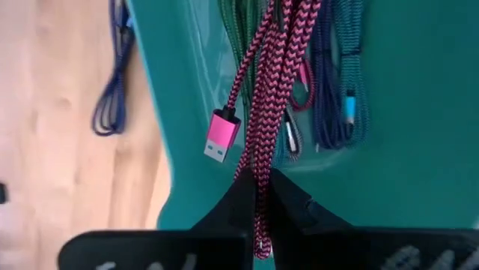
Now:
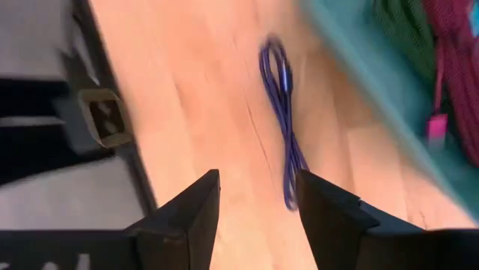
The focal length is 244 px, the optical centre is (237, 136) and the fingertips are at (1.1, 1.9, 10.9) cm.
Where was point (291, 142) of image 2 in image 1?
[116, 71]
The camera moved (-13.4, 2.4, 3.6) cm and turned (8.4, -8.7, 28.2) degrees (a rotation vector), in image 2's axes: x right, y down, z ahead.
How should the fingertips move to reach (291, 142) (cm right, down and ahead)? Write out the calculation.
Match in image 1: (116, 71)
Lens distortion: small
Without the rotation = (116, 71) rotated by (-8.4, 8.7, -28.2) degrees = (153, 161)
Parallax in x = 153 - 291 = -138 px
Pixels from centre = 153 - 237 = -84 px
Depth = (focal length * move right - pixels from centre * move ahead) / parallax = (244 * (-13.4) - (-84) * 3.6) / (-138) = (-3269.6 - (-302.4)) / (-138) = -2967.2 / (-138) = 21.5 cm
Right of the camera = (x - centre x) * depth / focal length = (291 - 237) * 21.5 / 244 = 4.8 cm
Down from the camera = (y - centre y) * depth / focal length = (142 - 136) * 21.5 / 244 = 0.5 cm
From the fingertips = (right, down, depth) - fingertips = (4.8, 0.5, 21.5) - (1.1, 1.9, 10.9) = (3.7, -1.4, 10.6) cm
If I closed now, would that point be between the fingertips? no
